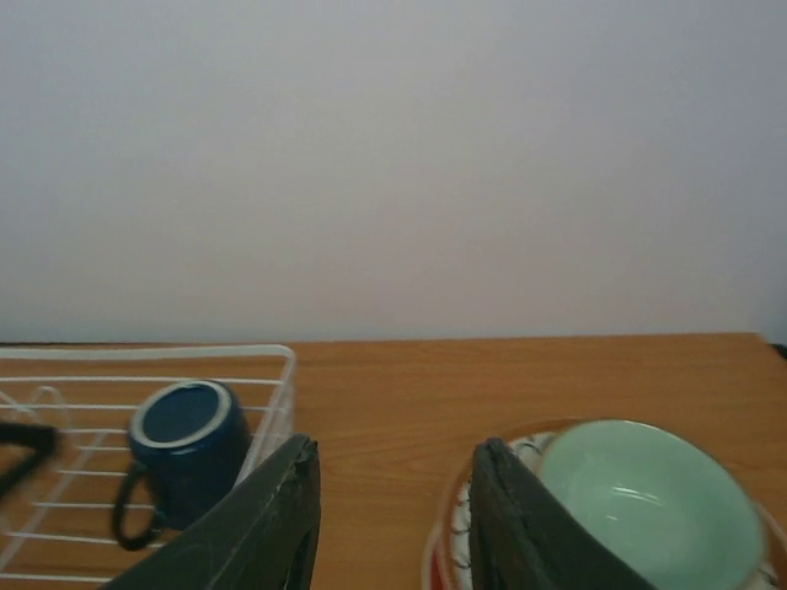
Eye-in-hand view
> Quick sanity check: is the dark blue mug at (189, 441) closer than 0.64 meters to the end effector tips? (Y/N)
Y
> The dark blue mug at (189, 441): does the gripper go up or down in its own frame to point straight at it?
down
